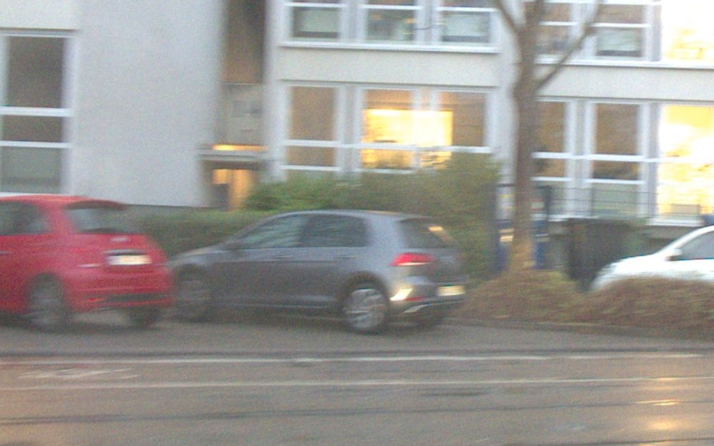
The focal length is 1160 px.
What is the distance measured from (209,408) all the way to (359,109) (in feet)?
64.0

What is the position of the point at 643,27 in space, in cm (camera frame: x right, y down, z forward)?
(707, -460, 2801)

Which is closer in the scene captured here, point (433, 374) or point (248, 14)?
point (433, 374)

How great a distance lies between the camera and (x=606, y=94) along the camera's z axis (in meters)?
28.1

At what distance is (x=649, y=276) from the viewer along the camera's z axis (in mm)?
15742

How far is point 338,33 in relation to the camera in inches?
1092

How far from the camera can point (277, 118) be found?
27.8 m

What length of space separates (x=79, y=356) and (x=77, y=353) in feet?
1.16

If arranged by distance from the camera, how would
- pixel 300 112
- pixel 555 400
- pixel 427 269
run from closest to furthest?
pixel 555 400 < pixel 427 269 < pixel 300 112

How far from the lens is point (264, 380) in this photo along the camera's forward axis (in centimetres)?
972

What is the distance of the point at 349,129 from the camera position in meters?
33.0

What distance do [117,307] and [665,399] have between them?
7.46 metres

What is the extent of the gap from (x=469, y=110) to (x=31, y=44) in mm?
12944

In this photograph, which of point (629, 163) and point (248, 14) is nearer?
point (629, 163)

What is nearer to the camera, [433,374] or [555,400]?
[555,400]

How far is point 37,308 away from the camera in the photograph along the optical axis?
44.1ft

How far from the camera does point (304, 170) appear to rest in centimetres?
2594

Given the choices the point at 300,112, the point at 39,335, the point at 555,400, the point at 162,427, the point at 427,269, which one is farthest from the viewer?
the point at 300,112

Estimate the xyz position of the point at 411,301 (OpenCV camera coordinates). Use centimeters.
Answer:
(66, 89, 1387)

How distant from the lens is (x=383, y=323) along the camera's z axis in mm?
14047

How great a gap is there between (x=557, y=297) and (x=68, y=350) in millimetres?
7120

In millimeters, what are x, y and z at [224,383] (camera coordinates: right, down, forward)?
(-1065, 1229, 9585)

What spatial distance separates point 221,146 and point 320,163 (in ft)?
10.2
